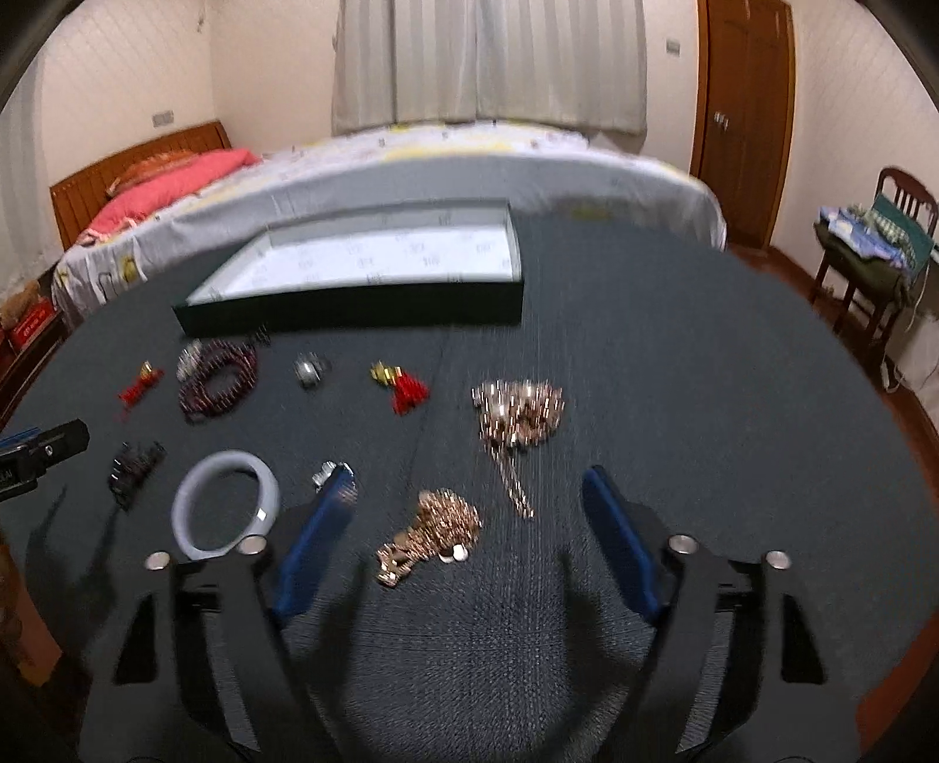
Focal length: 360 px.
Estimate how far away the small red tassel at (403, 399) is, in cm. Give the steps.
Actual span ≈ 2.2 cm
Opposite edges: (395, 411), (418, 380)
Span in pixels = √((418 − 395)² + (411 − 380)²) = 39 px
Distance from the camera = focal length × actual span / span in pixels = 360 × 2.2 / 39 = 20.3 cm
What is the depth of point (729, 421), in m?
0.185
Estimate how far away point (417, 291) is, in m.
0.249
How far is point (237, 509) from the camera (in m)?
0.153
